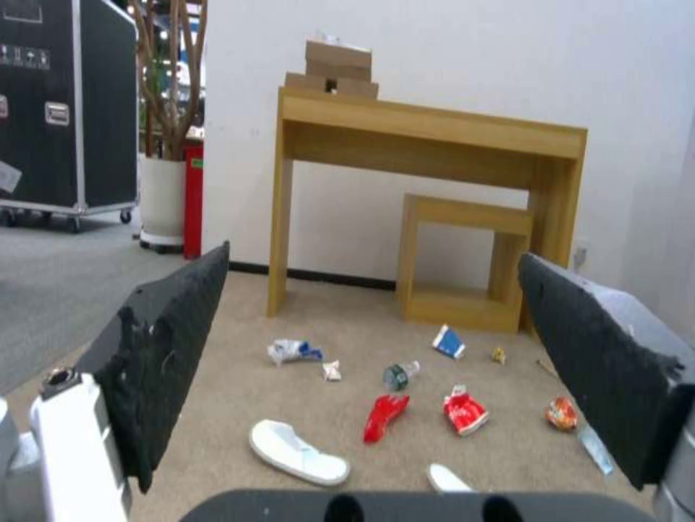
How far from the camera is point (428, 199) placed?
1728 mm

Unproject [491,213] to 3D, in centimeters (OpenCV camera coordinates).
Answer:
(71.8, -18.1, 173.1)

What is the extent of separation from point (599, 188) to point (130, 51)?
11.989 feet

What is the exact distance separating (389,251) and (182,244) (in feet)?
4.70

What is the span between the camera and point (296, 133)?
182.4cm

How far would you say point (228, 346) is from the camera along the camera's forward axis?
1340mm

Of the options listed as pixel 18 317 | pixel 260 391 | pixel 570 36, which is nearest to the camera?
pixel 260 391

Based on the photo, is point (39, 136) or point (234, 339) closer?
point (234, 339)

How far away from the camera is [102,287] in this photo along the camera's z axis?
5.664 feet

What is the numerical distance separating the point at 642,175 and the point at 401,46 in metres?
1.65

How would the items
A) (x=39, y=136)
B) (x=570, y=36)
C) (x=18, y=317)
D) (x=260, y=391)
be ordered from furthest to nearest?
(x=39, y=136) → (x=570, y=36) → (x=18, y=317) → (x=260, y=391)

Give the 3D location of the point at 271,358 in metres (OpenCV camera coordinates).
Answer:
(-0.279, 0.266, 1.299)

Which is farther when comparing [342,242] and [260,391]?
[342,242]

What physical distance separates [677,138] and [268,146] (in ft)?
8.35

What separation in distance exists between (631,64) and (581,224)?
0.76 m

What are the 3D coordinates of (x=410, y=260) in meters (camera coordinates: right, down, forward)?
(0.328, -0.007, 1.798)

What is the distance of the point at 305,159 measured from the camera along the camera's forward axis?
6.206ft

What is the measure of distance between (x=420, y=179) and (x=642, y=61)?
4.699 feet

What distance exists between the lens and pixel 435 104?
83.97 inches

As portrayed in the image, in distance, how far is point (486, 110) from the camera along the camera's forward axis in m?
2.14

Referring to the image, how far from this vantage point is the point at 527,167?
6.220 feet

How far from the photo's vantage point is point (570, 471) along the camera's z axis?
3.077 feet

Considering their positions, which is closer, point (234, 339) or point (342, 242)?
point (234, 339)
